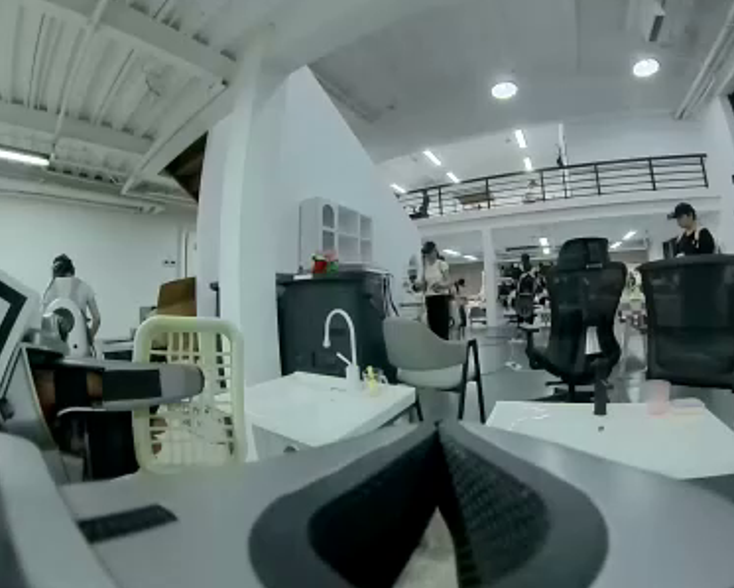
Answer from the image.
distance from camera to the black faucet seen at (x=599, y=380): 71 cm
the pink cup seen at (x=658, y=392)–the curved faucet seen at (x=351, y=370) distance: 113 cm
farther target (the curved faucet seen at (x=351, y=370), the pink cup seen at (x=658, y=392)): the curved faucet
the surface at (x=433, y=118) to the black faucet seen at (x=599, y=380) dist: 756 cm
